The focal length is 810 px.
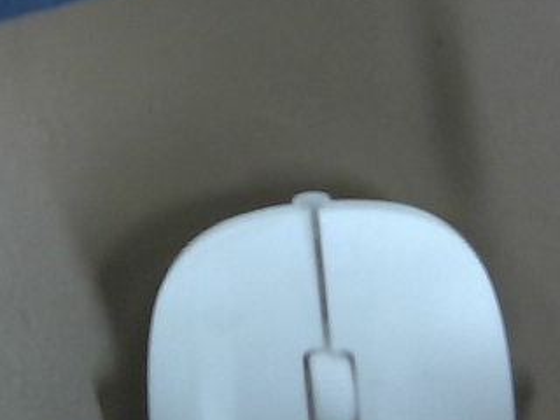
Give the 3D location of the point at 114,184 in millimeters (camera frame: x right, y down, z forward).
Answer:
(-27, -4, 134)

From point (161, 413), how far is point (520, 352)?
0.215 feet

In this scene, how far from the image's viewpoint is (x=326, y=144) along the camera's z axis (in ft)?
0.436

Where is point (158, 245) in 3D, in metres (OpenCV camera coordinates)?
(-0.021, 0.006, 0.138)

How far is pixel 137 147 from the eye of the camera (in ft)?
0.432

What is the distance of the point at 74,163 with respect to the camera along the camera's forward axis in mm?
132

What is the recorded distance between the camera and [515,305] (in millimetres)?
146

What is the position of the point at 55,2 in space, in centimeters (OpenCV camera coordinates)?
(-3.4, -3.2, 12.2)

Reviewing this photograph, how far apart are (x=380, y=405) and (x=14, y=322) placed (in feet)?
0.211

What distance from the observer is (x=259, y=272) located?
12.4 centimetres

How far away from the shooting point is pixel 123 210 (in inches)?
5.35

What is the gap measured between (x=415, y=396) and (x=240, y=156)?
46 millimetres

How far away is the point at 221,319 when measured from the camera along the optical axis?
12.5 centimetres

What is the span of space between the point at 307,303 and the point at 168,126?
0.036 m

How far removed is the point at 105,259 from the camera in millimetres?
139

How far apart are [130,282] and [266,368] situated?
30 millimetres

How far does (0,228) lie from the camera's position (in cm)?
13.6

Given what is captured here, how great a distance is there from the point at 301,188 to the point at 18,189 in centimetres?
4.7
